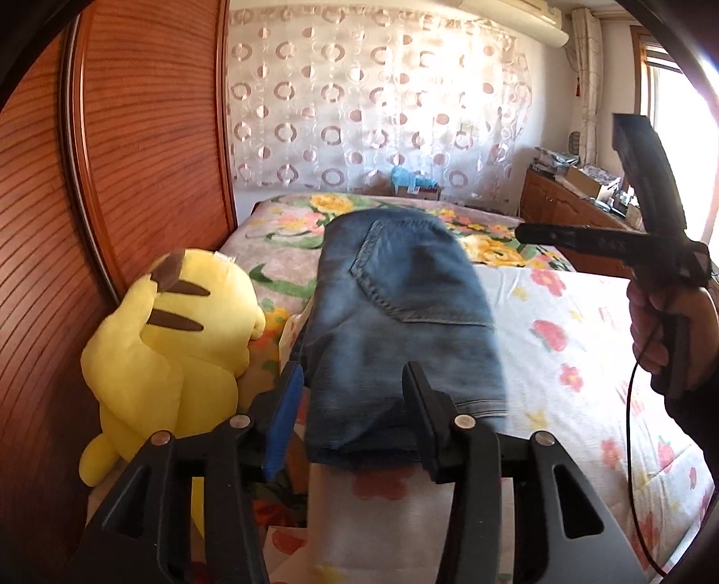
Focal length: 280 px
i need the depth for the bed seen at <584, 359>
approximately 21.4 centimeters
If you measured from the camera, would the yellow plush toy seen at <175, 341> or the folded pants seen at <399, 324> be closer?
the folded pants
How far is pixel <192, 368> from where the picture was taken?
approximately 32.1 centimeters
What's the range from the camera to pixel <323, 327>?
approximately 18.3 centimeters
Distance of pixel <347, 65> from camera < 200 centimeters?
yes
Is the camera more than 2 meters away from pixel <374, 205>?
no
